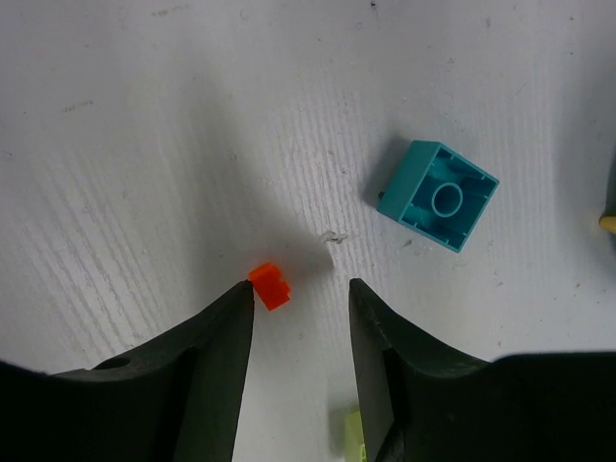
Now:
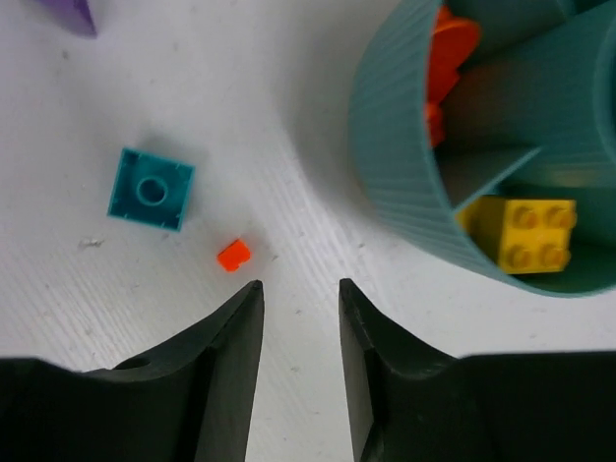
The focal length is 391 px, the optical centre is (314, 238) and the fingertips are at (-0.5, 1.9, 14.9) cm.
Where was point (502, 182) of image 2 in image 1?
out of view
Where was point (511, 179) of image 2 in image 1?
out of view
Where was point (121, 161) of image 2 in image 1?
[430, 161]
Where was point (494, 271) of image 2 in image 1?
out of view
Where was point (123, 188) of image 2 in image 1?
[421, 192]
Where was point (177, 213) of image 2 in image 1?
[465, 230]
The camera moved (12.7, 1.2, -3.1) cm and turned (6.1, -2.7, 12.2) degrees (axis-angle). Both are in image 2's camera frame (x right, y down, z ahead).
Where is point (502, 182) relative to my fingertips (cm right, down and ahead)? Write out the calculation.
Same point in image 1: out of view, so can't triangulate
Depth by eye ≈ 16.9 cm
Right of the camera = (x - centre x) * depth / focal length = (502 - 314) * 16.9 / 391 = 8.1 cm
Down from the camera = (y - centre y) * depth / focal length = (182 - 238) * 16.9 / 391 = -2.4 cm
From the fingertips = (right, down, depth) - fingertips = (8.1, -2.4, 16.9) - (-0.5, 1.9, 14.9) = (8.6, -4.3, 2.0) cm
If I closed now, would that point be between the fingertips? no
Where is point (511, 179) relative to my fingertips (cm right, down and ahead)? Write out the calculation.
Same point in image 1: out of view, so can't triangulate
Depth by eye ≈ 16.2 cm
Right of the camera = (x - centre x) * depth / focal length = (511 - 314) * 16.2 / 391 = 8.2 cm
Down from the camera = (y - centre y) * depth / focal length = (179 - 238) * 16.2 / 391 = -2.4 cm
From the fingertips = (right, down, depth) - fingertips = (8.2, -2.4, 16.2) - (-0.5, 1.9, 14.9) = (8.7, -4.3, 1.3) cm
If I closed now, would that point be between the fingertips? no
